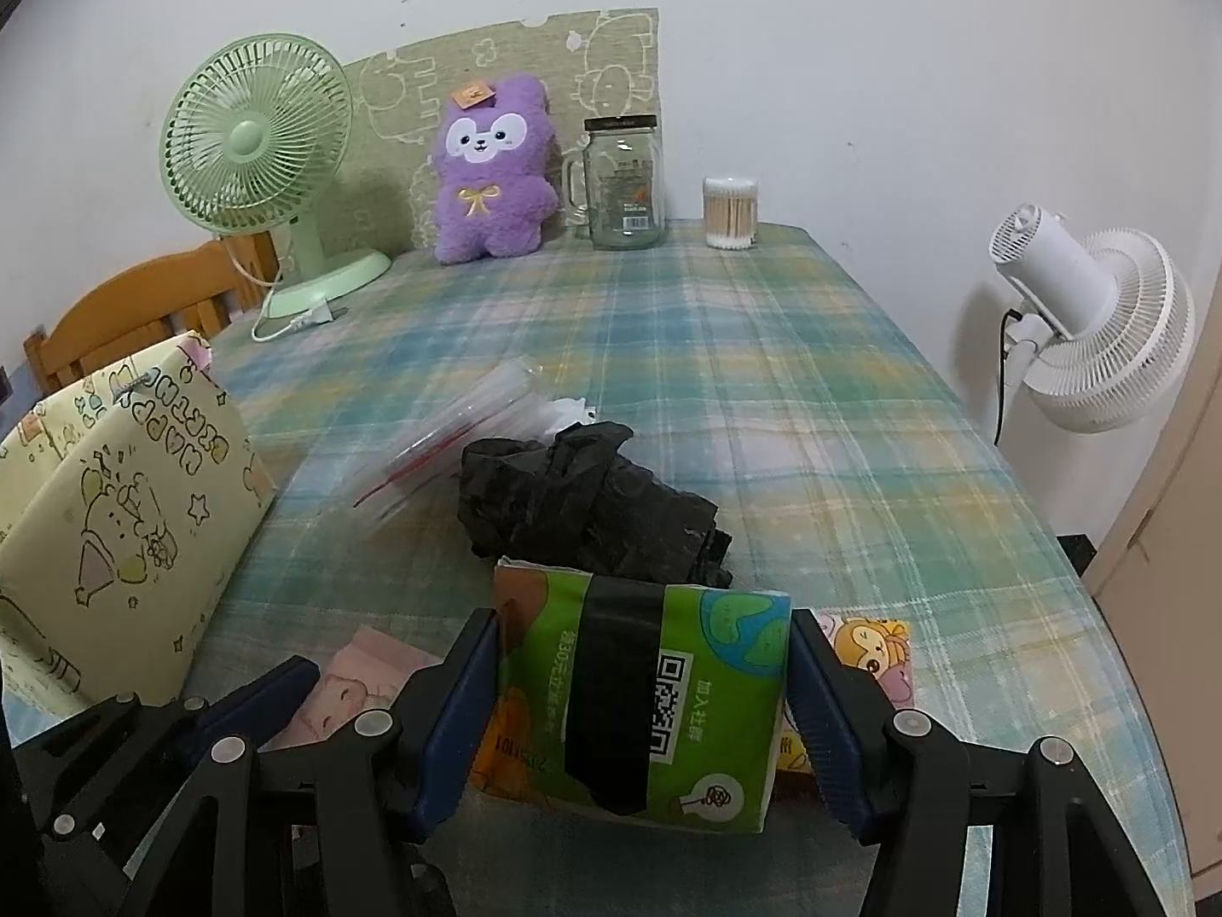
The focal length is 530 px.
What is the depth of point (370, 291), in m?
0.48
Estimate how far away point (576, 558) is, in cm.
16.8
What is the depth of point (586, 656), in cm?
10.7
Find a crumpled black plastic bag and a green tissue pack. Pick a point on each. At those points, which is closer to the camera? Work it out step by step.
Crumpled black plastic bag: pixel (586, 496), depth ≈ 16.5 cm
Green tissue pack: pixel (637, 708), depth ≈ 10.1 cm
Comparison: 10.1 < 16.5
Closer: green tissue pack
